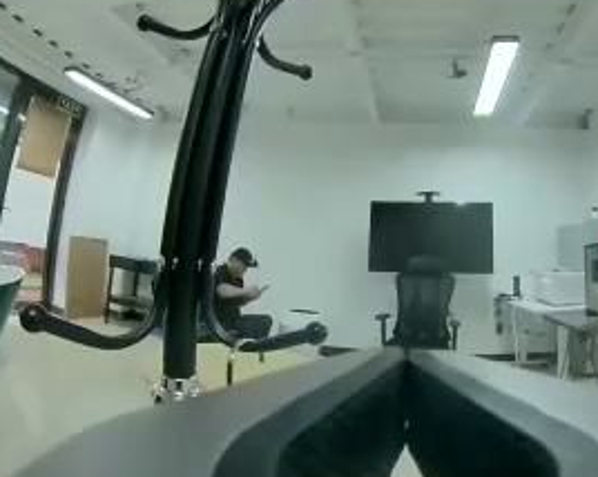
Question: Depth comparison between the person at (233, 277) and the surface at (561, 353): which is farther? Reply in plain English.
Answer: It's the person at (233, 277).

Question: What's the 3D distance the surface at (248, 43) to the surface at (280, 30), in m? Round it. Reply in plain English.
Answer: About 3.3 meters.

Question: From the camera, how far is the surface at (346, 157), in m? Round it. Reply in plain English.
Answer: Close to 4.6 meters.

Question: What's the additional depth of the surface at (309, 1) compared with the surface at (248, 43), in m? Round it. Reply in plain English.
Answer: I'd say 2.2 meters.

